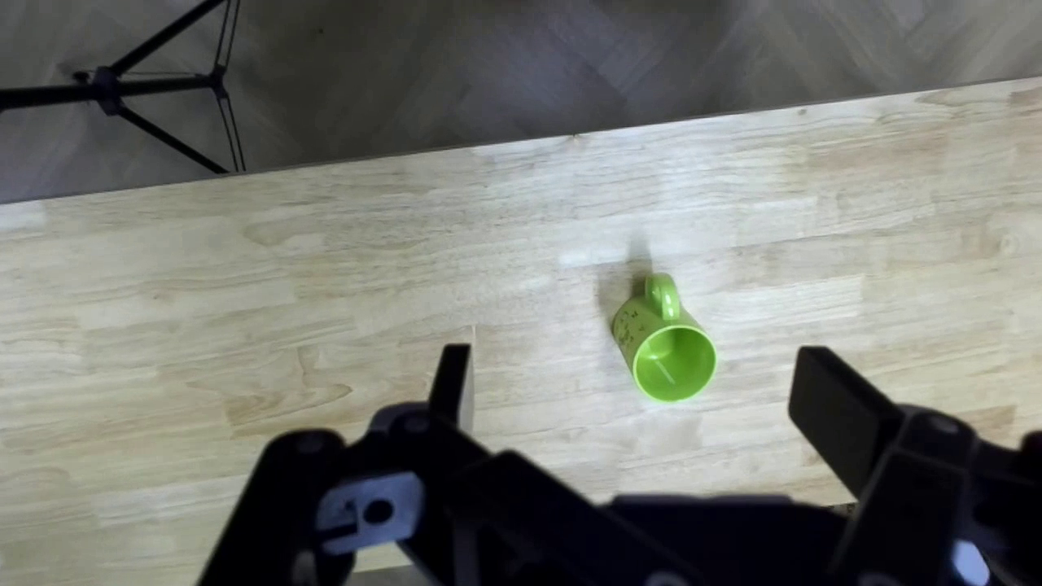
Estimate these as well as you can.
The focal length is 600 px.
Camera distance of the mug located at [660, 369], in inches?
25.2 in
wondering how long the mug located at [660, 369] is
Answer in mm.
118 mm
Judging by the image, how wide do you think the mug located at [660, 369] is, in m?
0.076 m
